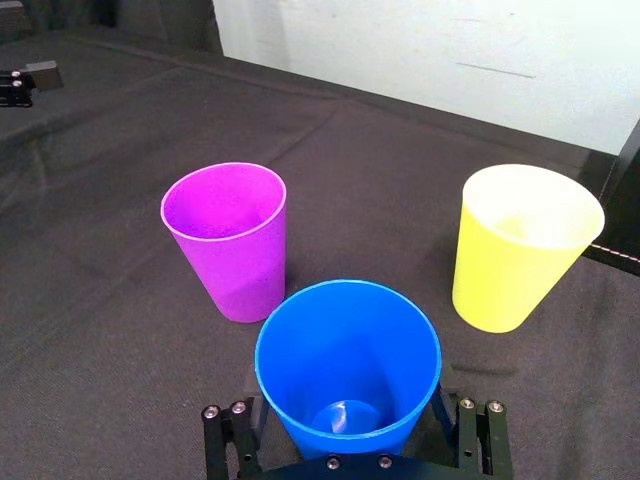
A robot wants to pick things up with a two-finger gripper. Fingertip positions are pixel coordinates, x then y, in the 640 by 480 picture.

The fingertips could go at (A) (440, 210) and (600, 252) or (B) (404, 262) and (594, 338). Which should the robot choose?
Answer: A

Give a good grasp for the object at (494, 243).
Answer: [[436, 218], [600, 277]]

